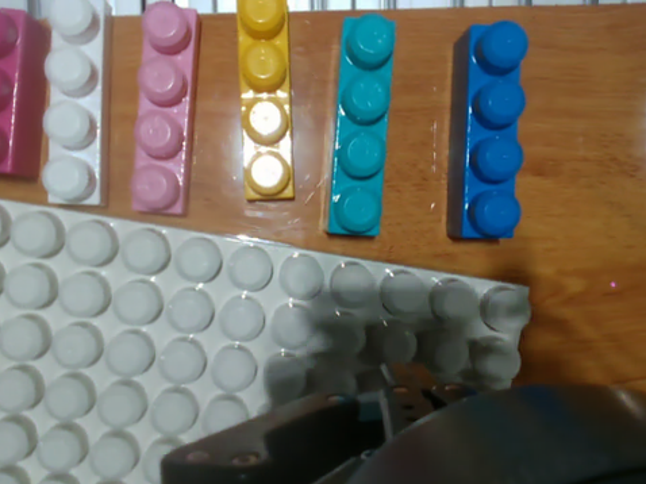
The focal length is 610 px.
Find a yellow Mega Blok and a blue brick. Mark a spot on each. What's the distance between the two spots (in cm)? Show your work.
Yellow Mega Blok: pixel (264, 27), depth ≈ 36.1 cm
Blue brick: pixel (487, 154), depth ≈ 34.8 cm
Difference across the image ≈ 14.9 cm
Depth difference = 36.1 - 34.8 = 1.3 cm
Total distance = √(difference across the image² + depth difference²) = √(14.9² + 1.3²) = 15.0 cm
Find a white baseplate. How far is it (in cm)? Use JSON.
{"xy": [337, 312], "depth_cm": 37.8}
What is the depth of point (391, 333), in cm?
37.3
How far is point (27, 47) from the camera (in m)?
0.36
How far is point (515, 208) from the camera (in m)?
0.35
